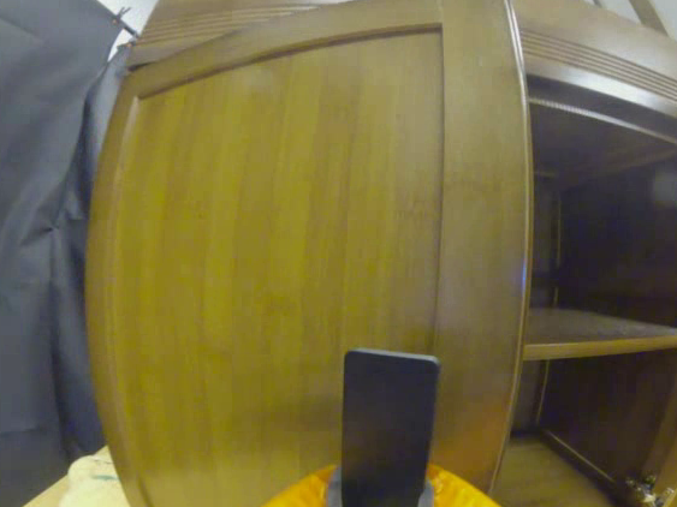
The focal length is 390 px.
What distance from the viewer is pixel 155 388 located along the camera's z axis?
17.8 cm

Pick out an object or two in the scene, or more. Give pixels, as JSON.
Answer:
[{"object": "dark flat handle", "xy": [385, 461]}]

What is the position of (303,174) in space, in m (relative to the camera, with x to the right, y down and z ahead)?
(-0.014, -0.036, 0.153)

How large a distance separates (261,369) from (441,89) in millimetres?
147

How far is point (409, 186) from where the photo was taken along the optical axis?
0.444 ft

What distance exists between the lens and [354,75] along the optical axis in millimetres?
146

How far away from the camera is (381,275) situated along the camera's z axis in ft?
0.448

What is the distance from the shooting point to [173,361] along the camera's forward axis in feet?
0.569

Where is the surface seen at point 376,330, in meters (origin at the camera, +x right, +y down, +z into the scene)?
(0.014, 0.031, 0.134)

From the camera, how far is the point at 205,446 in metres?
0.165

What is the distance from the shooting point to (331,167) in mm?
148

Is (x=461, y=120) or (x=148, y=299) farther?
(x=148, y=299)

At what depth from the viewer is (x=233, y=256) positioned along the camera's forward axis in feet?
0.533

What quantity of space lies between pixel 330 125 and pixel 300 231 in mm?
51

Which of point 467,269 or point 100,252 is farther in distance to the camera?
point 100,252

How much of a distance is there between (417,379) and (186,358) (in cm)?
12.3

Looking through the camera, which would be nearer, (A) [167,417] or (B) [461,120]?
(B) [461,120]

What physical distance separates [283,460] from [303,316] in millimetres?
75
